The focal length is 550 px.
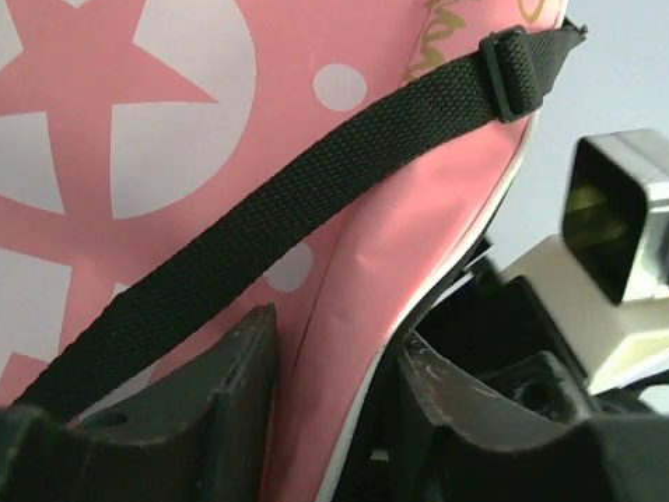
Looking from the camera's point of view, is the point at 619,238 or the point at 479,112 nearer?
the point at 479,112

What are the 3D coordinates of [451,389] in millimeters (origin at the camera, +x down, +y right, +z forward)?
(22, 19, 88)

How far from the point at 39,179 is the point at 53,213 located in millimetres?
11

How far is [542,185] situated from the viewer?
28.18 inches

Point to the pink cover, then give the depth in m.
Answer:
[93, 118], 0.172 m

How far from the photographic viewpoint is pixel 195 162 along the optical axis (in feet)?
0.567

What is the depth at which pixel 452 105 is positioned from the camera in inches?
4.98

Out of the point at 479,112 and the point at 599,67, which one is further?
the point at 599,67

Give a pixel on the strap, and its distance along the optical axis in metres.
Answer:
[303, 195], 0.128 metres

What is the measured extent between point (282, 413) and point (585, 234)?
0.375ft

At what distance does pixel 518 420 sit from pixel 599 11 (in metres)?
0.704

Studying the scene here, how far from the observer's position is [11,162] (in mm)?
172

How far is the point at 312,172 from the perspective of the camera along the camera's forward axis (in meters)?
0.127

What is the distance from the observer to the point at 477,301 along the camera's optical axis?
18.8 centimetres

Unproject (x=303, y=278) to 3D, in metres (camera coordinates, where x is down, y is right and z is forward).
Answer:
(0.008, -0.009, 0.148)

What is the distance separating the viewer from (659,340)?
0.159 metres

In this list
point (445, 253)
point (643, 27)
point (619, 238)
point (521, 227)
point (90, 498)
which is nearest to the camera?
point (90, 498)

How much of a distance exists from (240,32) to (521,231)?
2.087 feet

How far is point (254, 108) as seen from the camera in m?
0.173
